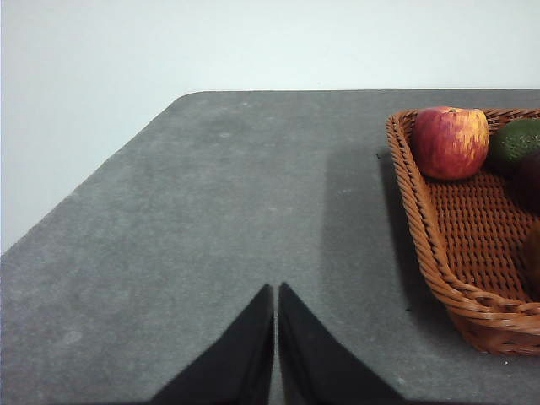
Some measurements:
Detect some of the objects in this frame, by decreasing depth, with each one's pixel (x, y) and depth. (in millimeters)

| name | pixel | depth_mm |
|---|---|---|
| green avocado | [519, 137] | 360 |
| red apple | [448, 143] | 351 |
| brown wicker basket | [468, 236] | 311 |

